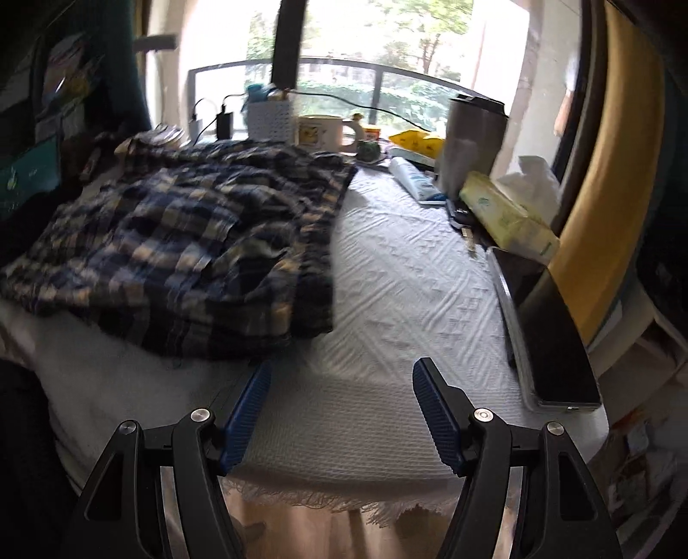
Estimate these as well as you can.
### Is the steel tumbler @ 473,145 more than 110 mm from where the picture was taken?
Yes

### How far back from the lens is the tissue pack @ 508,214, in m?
0.220 m

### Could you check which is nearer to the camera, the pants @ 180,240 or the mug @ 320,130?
The pants

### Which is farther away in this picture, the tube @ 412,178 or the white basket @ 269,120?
The white basket

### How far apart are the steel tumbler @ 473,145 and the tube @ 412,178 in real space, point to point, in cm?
10.2 cm

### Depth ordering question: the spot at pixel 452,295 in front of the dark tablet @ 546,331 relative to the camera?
No

